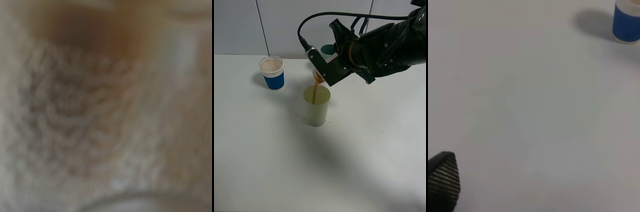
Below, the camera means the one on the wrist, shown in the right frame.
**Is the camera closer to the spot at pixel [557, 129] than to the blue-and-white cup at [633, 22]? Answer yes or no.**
yes

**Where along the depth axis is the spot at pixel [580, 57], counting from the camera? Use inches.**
18.1 in

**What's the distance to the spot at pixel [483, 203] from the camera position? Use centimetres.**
30.5 cm

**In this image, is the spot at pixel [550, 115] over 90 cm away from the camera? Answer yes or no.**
no

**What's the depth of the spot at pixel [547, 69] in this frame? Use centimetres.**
44.3 cm

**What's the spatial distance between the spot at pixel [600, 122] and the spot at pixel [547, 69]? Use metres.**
0.132 m

